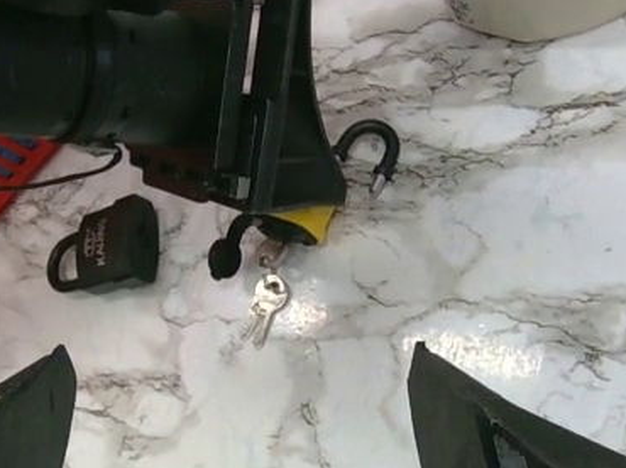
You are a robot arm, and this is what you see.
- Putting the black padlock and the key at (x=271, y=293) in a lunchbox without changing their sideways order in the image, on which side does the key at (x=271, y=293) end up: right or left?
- right
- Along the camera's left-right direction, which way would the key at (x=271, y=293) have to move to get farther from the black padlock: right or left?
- right
